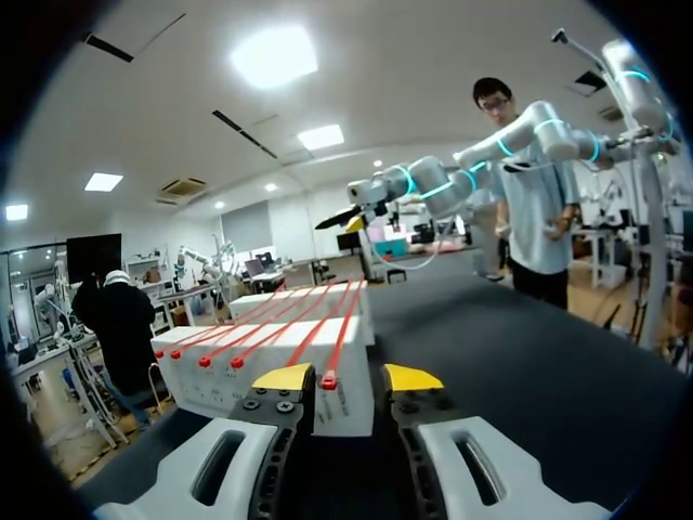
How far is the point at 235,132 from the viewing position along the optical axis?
7.404 ft

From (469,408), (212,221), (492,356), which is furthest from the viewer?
(212,221)

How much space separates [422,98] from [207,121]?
8.507 feet

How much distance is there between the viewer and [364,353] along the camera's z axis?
0.22 metres

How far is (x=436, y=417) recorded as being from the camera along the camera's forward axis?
0.06 metres

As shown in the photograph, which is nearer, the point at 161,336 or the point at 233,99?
the point at 161,336

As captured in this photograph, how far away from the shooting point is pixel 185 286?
421.8 centimetres

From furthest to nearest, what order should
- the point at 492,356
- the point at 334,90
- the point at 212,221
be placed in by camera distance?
the point at 212,221, the point at 334,90, the point at 492,356

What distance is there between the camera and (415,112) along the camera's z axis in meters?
2.56

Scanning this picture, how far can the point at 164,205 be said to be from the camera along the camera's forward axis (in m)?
3.37

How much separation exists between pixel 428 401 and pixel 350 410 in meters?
0.14

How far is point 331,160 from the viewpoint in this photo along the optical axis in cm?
386.7

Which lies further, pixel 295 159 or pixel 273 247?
pixel 273 247

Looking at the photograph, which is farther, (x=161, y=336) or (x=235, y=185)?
(x=235, y=185)

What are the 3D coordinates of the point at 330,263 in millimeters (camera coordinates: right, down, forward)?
(-459, -90, 5024)

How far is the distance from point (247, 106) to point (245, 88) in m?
0.33

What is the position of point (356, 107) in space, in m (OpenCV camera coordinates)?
(0.063, -2.006, 2.370)

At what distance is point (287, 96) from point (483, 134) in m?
3.50

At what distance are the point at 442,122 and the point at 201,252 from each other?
19.464 ft

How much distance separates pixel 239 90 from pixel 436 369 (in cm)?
252.4

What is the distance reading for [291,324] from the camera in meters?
0.23

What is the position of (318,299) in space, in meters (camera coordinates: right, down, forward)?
(-0.057, 0.055, 0.392)

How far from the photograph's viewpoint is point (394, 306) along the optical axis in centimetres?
62.2
